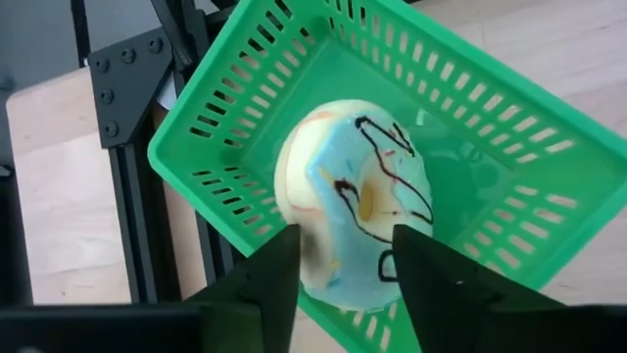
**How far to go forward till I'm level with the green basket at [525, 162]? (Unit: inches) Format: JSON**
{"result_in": 1.5}

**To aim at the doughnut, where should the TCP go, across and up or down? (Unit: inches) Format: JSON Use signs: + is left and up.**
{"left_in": -0.1, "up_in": 0.6}

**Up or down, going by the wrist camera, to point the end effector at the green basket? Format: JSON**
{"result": "up"}

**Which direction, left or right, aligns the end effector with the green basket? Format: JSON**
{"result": "right"}

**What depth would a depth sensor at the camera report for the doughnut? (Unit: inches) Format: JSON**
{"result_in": 4.4}

